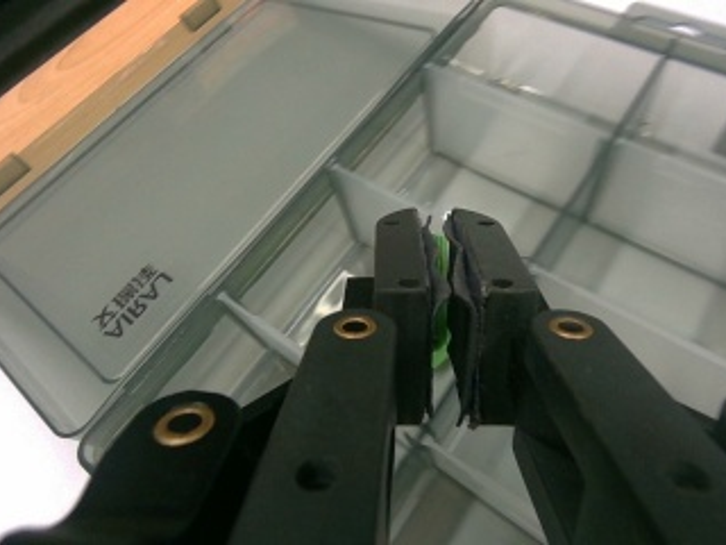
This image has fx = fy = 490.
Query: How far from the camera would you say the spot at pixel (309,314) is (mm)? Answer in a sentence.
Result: Looking through the camera, the spot at pixel (309,314) is about 170 millimeters away.
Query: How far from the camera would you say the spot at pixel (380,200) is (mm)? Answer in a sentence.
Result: Looking through the camera, the spot at pixel (380,200) is about 143 millimeters away.
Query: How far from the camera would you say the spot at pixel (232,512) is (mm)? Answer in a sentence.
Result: Looking through the camera, the spot at pixel (232,512) is about 58 millimeters away.
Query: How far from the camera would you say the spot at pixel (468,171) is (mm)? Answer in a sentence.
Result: Looking through the camera, the spot at pixel (468,171) is about 186 millimeters away.
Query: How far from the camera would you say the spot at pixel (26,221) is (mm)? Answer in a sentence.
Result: Looking through the camera, the spot at pixel (26,221) is about 211 millimeters away.
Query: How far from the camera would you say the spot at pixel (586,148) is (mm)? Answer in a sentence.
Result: Looking through the camera, the spot at pixel (586,148) is about 139 millimeters away.
